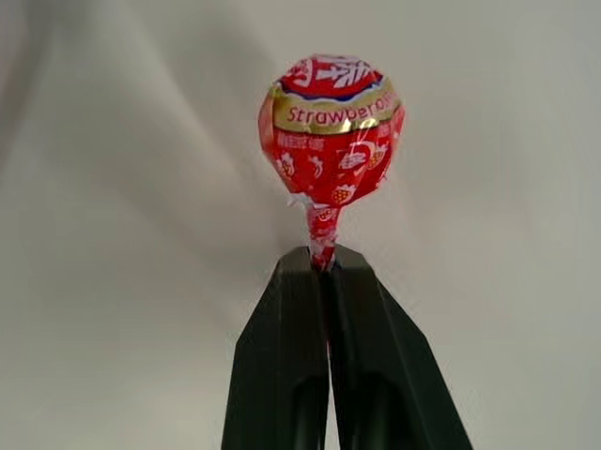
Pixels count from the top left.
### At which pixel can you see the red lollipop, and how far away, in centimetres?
column 330, row 131, 6.7 cm

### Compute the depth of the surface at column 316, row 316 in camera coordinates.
Maybe 6.6 cm.

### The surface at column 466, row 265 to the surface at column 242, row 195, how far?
About 6.9 cm.

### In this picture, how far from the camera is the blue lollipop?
I'd need a view that shows the blue lollipop, and this one doesn't.

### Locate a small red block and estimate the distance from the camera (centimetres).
I can't answer that: there isn't a small red block in the photo.

